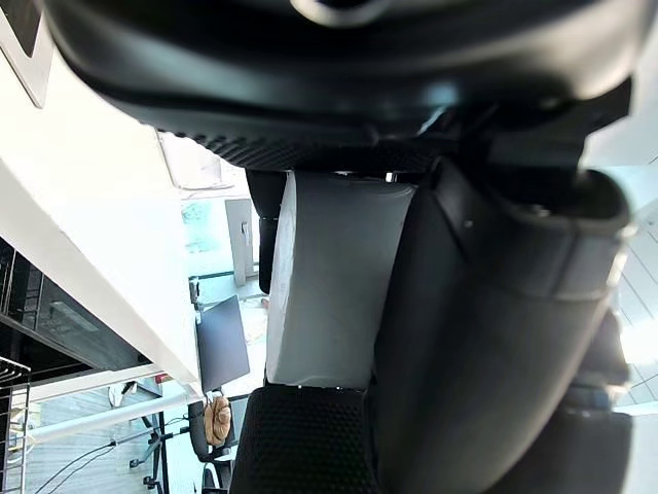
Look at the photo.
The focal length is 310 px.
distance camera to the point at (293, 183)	83 millimetres
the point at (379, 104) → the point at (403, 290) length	34 millimetres
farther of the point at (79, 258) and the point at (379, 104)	the point at (79, 258)
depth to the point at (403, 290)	62 millimetres
